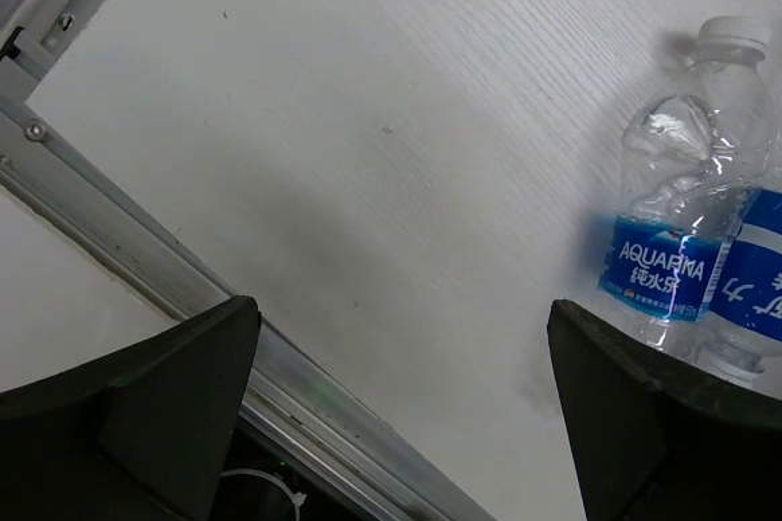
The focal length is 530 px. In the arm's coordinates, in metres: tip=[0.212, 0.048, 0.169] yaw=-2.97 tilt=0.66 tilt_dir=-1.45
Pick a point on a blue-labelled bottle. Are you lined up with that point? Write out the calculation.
Blue-labelled bottle: at (696, 141)
Where the gripper would land if lowered vertically: (401, 217)
Offset right in the picture: about 0.165 m
Offset up in the picture: about 0.044 m
Picture right, in the arm's axes = (cos(yaw), sin(yaw)) = (cos(-2.97), sin(-2.97)) = (-0.985, -0.171)
Picture up, in the arm's axes = (-sin(yaw), cos(yaw)) = (0.171, -0.985)
Move = offset right * picture right + offset up * picture up = 0.165 * (-0.985, -0.171) + 0.044 * (0.171, -0.985) = (-0.155, -0.072) m
New position = tip + move = (0.212, 0.048) + (-0.155, -0.072) = (0.057, -0.024) m
Length of the move = sqrt((-0.155)^2 + (-0.072)^2) = 0.171 m
Lined up (within 0.02 m)? 0.171 >= 0.02, so no
